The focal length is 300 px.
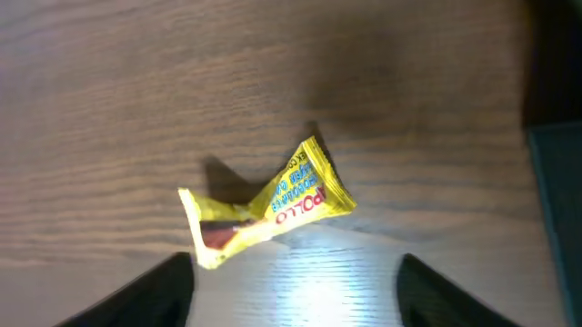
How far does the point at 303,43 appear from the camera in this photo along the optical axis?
0.199m

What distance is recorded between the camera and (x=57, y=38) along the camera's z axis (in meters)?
0.247

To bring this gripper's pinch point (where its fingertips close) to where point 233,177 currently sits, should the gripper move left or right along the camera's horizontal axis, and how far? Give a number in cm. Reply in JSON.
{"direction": "left", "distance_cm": 4.2}

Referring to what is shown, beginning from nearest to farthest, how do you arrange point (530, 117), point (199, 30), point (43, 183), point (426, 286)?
point (426, 286) < point (530, 117) < point (199, 30) < point (43, 183)

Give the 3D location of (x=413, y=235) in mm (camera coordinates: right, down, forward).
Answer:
(76, 46, 187)

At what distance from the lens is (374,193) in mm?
192

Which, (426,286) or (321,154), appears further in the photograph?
(321,154)

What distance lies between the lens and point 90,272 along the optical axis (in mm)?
247

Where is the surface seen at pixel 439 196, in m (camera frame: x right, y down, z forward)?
(0.091, 0.020, 0.183)

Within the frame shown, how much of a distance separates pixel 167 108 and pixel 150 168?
4.9 cm

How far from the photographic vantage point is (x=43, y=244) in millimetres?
258

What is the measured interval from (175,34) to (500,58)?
0.220 m

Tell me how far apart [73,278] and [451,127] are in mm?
319

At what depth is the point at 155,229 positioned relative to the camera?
0.756ft

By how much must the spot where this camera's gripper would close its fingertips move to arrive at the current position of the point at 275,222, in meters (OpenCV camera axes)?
(-0.009, 0.000, 0.077)

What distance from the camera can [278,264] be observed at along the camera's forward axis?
208 millimetres

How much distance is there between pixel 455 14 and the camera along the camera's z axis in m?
0.177

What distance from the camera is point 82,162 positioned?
245 mm

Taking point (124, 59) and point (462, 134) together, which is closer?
point (462, 134)

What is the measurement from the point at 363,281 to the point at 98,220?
0.216 m

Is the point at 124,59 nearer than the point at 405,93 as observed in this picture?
No

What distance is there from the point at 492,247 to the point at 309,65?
161mm

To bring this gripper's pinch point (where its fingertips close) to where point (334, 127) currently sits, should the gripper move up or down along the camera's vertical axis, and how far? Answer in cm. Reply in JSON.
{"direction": "up", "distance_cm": 5.8}

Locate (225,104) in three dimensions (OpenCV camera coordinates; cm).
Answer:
(-4.9, -4.3, 21.3)

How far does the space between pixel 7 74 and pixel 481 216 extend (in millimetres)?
394

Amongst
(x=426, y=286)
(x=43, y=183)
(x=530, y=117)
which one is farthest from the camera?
(x=43, y=183)

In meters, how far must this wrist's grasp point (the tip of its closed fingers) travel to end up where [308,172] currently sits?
0.087
